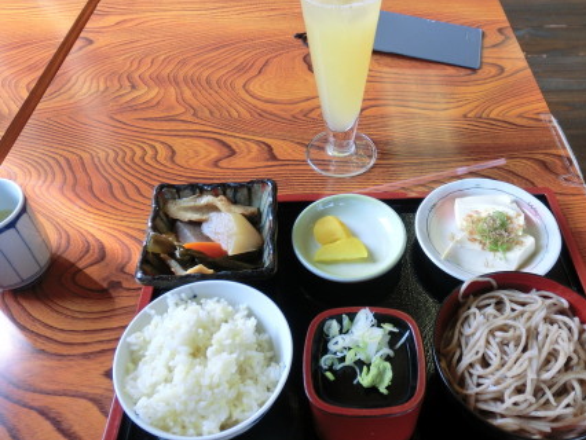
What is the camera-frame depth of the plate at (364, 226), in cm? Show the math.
Edge pixels: (291, 238), (407, 238)
Actual size across the view ≈ 10.8 cm
Apparent size = 407 − 291 = 116 px
Focal length ≈ 560 px
Distance = focal length × actual size / apparent size = 560 × 10.8 / 116 = 52.1 cm
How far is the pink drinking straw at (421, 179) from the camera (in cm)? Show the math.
Edge pixels: (357, 193), (506, 160)
Actual size across the view ≈ 15.8 cm
Apparent size = √((506 − 357)² + (193 − 160)²) = 153 px
Distance = focal length × actual size / apparent size = 560 × 15.8 / 153 = 57.8 cm
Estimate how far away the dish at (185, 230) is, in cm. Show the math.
Edge pixels: (144, 237), (277, 236)
Actual size across the view ≈ 12.2 cm
Apparent size = √((277 − 144)² + (237 − 236)²) = 133 px
Distance = focal length × actual size / apparent size = 560 × 12.2 / 133 = 51.4 cm
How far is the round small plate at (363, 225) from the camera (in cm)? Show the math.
Edge pixels: (291, 238), (407, 238)
Actual size across the view ≈ 10.8 cm
Apparent size = 407 − 291 = 116 px
Distance = focal length × actual size / apparent size = 560 × 10.8 / 116 = 52.1 cm
